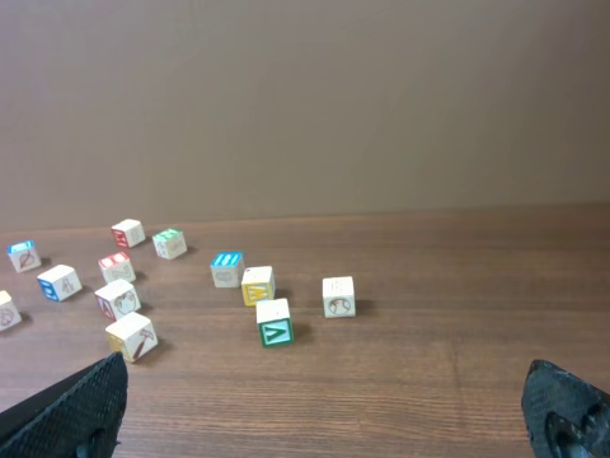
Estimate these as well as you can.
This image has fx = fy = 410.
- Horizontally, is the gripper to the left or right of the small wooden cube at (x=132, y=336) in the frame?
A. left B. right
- B
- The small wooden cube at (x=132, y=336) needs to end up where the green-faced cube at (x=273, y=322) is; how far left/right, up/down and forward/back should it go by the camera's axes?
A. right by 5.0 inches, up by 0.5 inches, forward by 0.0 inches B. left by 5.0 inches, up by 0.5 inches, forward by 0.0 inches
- A
